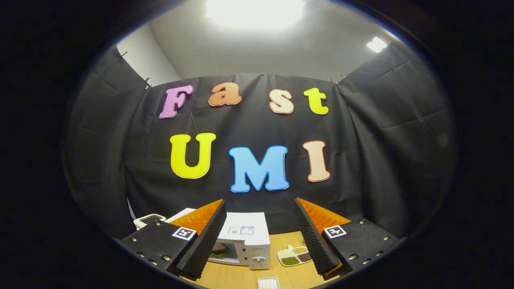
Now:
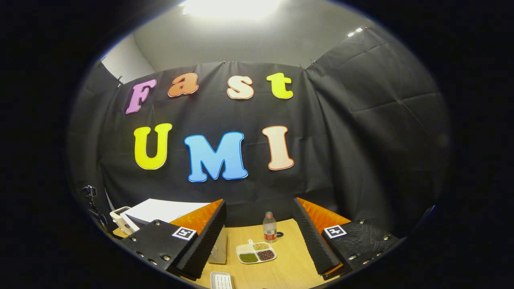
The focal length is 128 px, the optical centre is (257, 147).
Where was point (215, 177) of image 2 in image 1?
[258, 188]
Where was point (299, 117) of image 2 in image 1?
[334, 132]
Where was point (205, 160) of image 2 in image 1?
[249, 172]
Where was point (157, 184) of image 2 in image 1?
[195, 193]
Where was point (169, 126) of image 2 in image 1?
[213, 136]
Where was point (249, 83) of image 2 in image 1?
[289, 98]
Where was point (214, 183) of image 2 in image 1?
[256, 193]
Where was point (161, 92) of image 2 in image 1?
[200, 99]
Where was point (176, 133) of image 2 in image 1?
[219, 143]
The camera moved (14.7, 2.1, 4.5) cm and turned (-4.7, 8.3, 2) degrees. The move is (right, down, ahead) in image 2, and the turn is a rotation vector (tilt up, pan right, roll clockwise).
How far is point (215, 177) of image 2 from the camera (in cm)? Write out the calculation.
Match in image 1: (258, 188)
Lens distortion: too large to triangulate
Depth by eye ≈ 66.9 cm
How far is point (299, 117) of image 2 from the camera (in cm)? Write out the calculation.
Match in image 1: (334, 132)
Lens distortion: too large to triangulate
Depth by eye ≈ 81.1 cm
